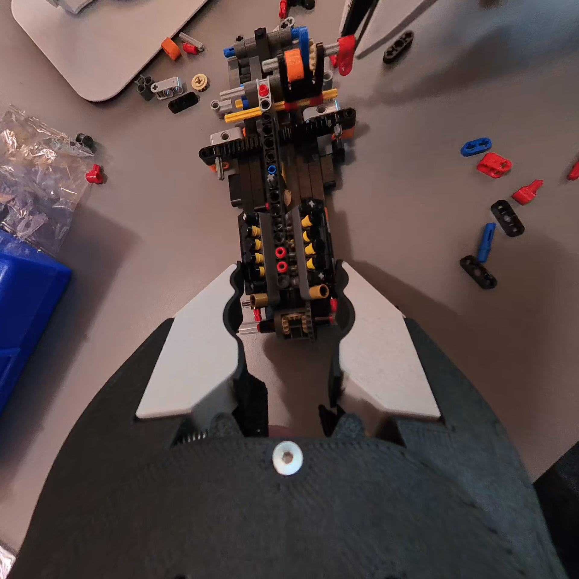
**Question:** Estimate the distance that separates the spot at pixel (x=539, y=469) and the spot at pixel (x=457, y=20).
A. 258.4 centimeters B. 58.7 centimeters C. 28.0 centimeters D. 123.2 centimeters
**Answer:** C.

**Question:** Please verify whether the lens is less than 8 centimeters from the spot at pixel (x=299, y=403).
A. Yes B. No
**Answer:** B.

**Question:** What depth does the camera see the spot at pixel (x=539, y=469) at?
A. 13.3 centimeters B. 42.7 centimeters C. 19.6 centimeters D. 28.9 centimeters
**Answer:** A.

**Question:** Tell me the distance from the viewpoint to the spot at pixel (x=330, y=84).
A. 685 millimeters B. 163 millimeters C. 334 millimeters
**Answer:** B.

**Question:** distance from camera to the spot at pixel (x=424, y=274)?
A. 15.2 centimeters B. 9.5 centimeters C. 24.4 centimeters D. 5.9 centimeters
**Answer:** A.

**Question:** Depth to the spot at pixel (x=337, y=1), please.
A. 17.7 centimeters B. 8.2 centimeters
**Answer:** A.

